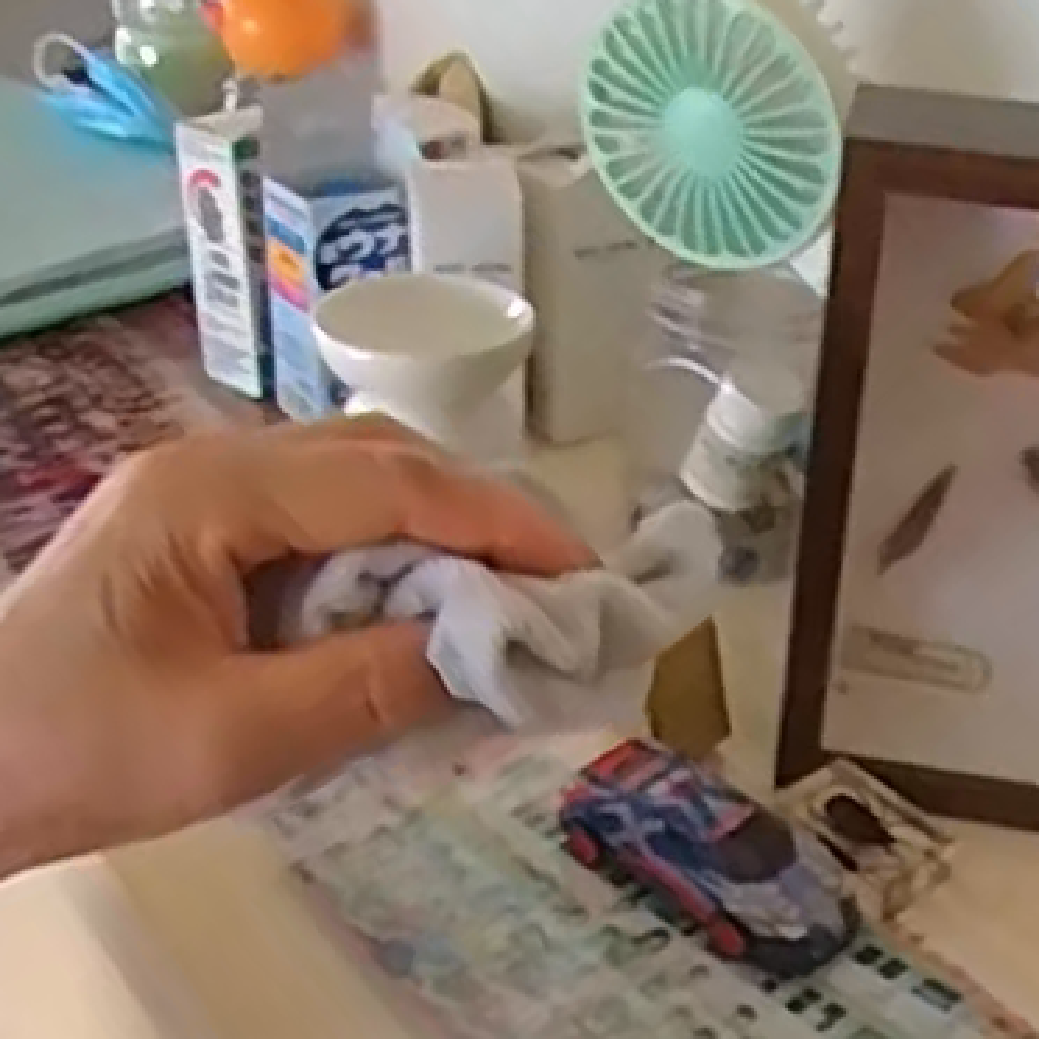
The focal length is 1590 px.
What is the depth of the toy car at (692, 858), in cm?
41.6
